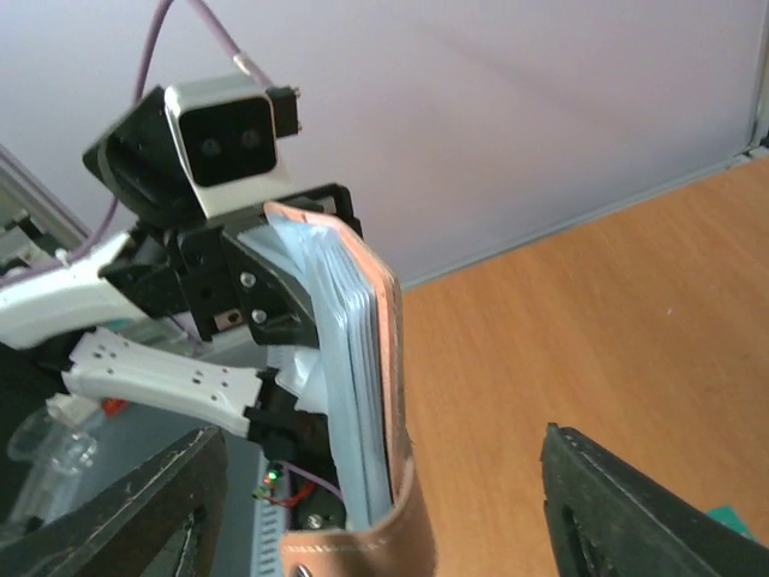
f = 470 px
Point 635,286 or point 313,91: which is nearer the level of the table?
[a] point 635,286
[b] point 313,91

[a] point 635,286

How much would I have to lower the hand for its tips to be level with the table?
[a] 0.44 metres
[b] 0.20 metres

[a] 0.44 metres

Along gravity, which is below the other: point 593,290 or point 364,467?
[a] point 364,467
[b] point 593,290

[b] point 593,290

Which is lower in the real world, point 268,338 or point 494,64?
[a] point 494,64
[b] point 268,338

[a] point 494,64

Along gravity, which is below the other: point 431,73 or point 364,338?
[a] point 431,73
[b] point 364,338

[a] point 431,73

